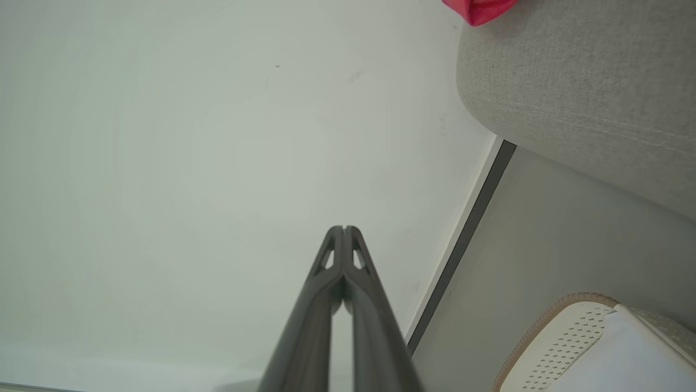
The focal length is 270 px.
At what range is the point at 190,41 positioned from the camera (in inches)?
19.92

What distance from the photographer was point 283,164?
639 mm

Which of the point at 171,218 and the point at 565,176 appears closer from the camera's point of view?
the point at 565,176

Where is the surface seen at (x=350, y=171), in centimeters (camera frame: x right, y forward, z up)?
(1.0, 66.0, 11.2)

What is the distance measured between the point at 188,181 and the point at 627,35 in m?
0.737

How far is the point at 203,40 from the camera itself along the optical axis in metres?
0.507

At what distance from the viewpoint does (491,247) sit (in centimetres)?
70.6

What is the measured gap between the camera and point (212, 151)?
61.0cm

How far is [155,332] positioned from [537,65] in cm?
114.8

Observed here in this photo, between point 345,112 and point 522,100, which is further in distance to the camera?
point 345,112

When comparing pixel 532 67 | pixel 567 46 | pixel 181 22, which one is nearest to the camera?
pixel 567 46

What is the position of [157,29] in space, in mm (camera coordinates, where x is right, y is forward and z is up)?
(-362, 492, 357)

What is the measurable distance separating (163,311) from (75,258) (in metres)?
0.280

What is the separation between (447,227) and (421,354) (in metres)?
0.512

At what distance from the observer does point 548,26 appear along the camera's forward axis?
7.67 inches

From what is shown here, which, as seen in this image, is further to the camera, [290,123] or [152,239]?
[152,239]

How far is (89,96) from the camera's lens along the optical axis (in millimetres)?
531

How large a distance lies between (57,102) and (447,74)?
0.830 m

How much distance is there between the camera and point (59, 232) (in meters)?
0.661

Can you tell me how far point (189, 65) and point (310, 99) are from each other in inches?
9.72

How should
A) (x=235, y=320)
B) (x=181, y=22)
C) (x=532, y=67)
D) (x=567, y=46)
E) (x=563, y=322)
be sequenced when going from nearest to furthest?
(x=567, y=46)
(x=532, y=67)
(x=563, y=322)
(x=181, y=22)
(x=235, y=320)

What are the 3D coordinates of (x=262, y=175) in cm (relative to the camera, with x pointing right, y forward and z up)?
(-20.4, 64.7, 9.9)

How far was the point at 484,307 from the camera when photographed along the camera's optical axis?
699 millimetres
